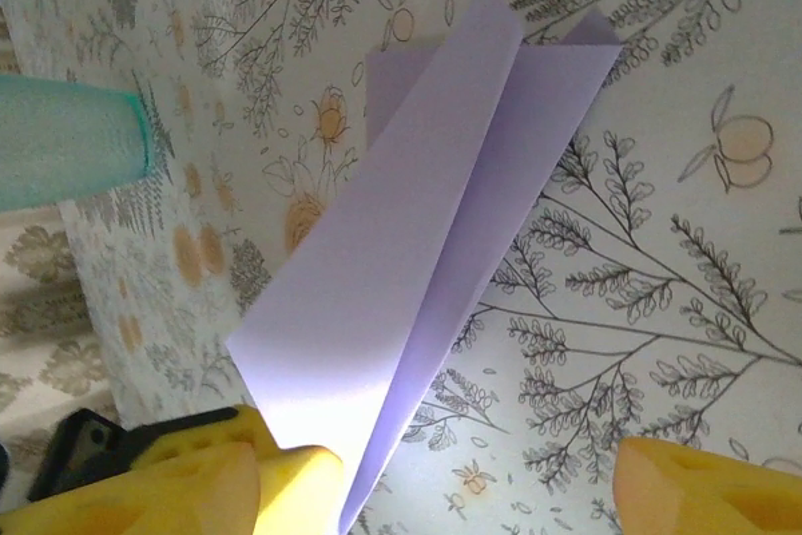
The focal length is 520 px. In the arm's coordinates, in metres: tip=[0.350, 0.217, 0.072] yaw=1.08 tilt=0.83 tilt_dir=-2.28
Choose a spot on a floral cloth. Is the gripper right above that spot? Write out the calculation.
Floral cloth: pixel (669, 300)
Going straight down, the gripper lands at: (602, 363)
Gap right in the image ≈ 0.014 m
Gap up in the image ≈ 0.020 m
Image right, in the arm's axes = (cos(yaw), sin(yaw)) = (cos(1.08), sin(1.08)) = (0.471, 0.882)
Image up, in the arm's axes = (-sin(yaw), cos(yaw)) = (-0.882, 0.471)
Move = gap right × image right + gap up × image up = 0.014 × (0.471, 0.882) + 0.020 × (-0.882, 0.471) = (-0.011, 0.022) m
Goal = tip + move = (0.350, 0.217) + (-0.011, 0.022) = (0.339, 0.239) m
Length of the move = √((-0.011)² + 0.022²) = 0.025 m
Lined up (within 0.02 m)? 0.025 ≥ 0.02, so no
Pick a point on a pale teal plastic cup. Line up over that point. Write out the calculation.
Pale teal plastic cup: pixel (74, 141)
Going straight down, the gripper lands at: (602, 363)
Gap right in the image ≈ -0.292 m
Gap up in the image ≈ 0.052 m
Image right, in the arm's axes = (cos(yaw), sin(yaw)) = (cos(1.08), sin(1.08)) = (0.471, 0.882)
Image up, in the arm's axes = (-sin(yaw), cos(yaw)) = (-0.882, 0.471)
Move = gap right × image right + gap up × image up = -0.292 × (0.471, 0.882) + 0.052 × (-0.882, 0.471) = (-0.183, -0.233) m
Goal = tip + move = (0.350, 0.217) + (-0.183, -0.233) = (0.167, -0.016) m
Length of the move = √((-0.183)² + (-0.233)²) = 0.296 m
Lined up before the move (within 0.02 m)? 0.296 ≥ 0.02, so no
